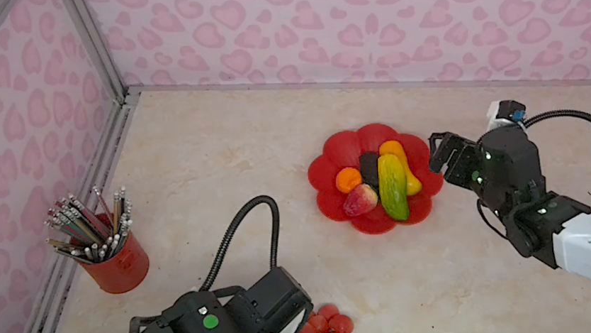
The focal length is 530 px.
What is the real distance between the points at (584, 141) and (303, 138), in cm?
60.4
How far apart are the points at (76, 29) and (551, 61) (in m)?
1.039
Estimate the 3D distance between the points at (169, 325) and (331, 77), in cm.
80.0
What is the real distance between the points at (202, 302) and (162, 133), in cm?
68.1
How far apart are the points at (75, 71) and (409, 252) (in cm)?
77.2
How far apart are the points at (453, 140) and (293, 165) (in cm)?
41.6
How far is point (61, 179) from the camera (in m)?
1.049
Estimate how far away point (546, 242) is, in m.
0.624
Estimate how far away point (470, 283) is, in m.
0.929
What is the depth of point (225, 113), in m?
1.211
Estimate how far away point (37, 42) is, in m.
0.973
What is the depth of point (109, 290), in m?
0.921
